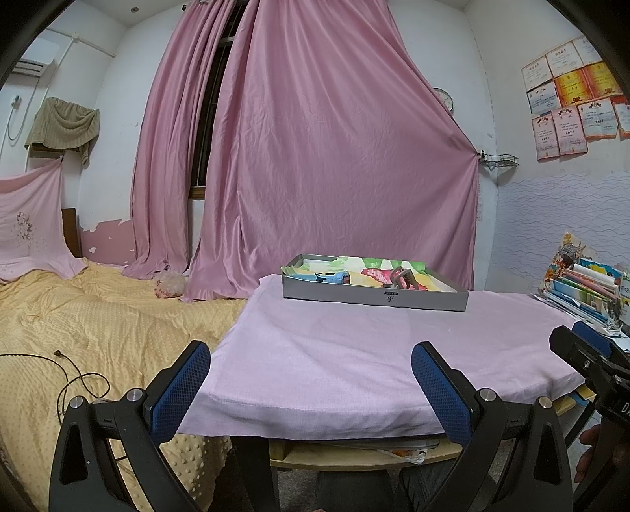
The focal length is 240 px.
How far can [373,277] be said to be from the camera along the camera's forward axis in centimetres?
57.5

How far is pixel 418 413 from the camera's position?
169mm

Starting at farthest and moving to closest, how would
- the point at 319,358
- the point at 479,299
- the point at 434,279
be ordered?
1. the point at 434,279
2. the point at 479,299
3. the point at 319,358

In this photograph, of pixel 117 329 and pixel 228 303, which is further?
pixel 228 303

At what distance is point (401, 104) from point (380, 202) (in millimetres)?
635

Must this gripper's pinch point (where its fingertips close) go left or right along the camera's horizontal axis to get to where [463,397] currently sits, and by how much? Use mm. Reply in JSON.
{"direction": "right", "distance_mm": 51}

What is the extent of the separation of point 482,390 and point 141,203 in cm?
191.2

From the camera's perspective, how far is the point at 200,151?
128.5 cm

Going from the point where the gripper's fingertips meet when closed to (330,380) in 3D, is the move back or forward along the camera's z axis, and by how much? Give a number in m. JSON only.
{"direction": "forward", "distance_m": 0.074}

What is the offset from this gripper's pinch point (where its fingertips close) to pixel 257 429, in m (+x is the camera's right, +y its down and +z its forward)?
(-0.046, 0.097, 0.042)

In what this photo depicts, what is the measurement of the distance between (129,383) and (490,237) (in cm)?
194.6

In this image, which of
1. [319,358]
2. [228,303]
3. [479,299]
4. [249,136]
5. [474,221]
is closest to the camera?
[319,358]

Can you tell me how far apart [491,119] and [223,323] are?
208.0 cm

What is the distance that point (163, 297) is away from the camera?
1.097 meters

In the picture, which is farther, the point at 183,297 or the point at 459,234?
the point at 459,234

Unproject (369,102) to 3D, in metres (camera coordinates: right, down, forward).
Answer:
(0.323, -0.970, 1.088)

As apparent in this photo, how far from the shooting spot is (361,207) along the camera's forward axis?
47.81 inches

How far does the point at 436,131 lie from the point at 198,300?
1560 mm

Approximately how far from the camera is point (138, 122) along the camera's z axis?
48.64 inches

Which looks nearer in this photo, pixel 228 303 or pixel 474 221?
pixel 228 303

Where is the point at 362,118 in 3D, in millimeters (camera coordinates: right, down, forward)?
(280, -863, 1122)

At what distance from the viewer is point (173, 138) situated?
3.795 ft

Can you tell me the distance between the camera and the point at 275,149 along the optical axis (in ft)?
3.676

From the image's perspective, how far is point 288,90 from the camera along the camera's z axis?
1.078 metres

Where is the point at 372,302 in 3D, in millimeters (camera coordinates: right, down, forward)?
(101, 46, 395)

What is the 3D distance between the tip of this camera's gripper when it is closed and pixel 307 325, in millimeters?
181

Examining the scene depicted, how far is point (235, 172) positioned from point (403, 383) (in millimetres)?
1232
